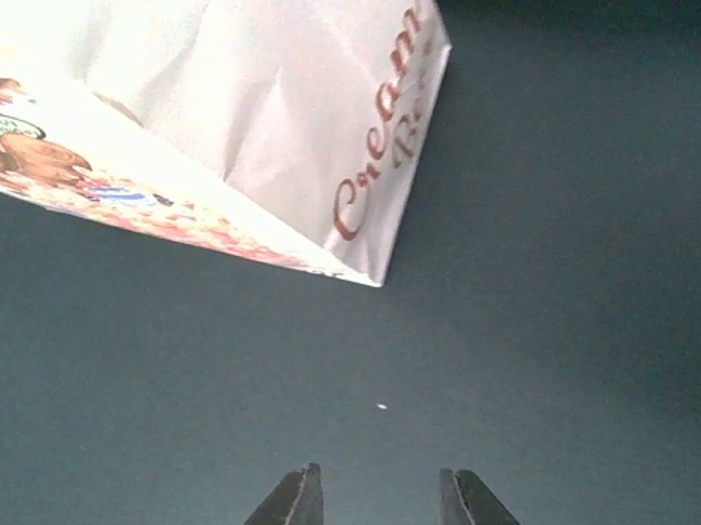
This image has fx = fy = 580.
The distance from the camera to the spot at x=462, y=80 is 25 cm.
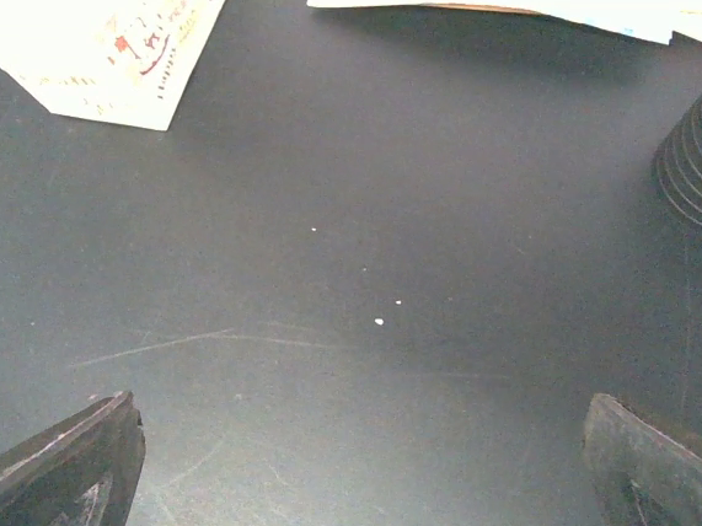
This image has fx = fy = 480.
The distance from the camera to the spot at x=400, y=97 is 36 cm.
